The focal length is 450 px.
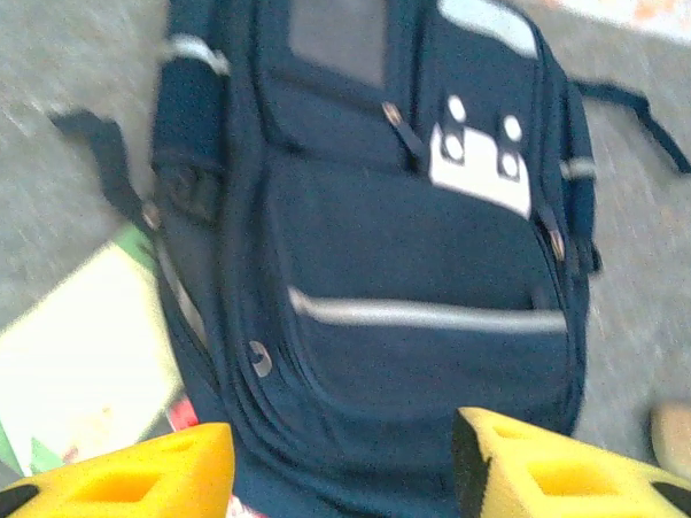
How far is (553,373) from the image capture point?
31.8 cm

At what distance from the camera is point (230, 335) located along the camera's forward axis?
25.0 centimetres

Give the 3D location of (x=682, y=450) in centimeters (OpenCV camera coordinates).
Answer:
(29.1, 16.6, 39.0)

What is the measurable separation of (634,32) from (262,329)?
644 mm

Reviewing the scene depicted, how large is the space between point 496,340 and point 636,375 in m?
0.231

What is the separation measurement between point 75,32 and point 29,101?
0.066m

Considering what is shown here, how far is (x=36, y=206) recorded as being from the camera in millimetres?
284

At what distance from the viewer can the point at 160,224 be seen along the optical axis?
0.881 ft

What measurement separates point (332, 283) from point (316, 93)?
12.7cm

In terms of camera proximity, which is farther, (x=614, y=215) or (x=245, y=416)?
(x=614, y=215)

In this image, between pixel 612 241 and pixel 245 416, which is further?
pixel 612 241

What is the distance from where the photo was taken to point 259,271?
255 millimetres

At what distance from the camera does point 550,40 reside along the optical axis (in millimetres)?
529

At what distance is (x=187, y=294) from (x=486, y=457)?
8.65 inches

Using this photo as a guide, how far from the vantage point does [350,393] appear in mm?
237

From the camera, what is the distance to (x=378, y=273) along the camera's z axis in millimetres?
279

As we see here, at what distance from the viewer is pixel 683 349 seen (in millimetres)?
466

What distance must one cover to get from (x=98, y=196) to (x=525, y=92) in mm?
357

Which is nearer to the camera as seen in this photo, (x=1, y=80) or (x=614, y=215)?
(x=1, y=80)

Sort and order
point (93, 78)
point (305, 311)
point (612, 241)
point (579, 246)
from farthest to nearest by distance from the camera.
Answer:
point (612, 241) > point (579, 246) > point (93, 78) > point (305, 311)

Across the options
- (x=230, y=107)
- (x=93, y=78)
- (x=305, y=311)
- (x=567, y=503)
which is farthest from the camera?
(x=93, y=78)

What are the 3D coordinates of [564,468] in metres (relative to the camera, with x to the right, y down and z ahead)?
(0.035, 0.033, 0.071)

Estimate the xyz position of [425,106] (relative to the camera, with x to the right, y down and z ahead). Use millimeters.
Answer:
(61, -116, 347)
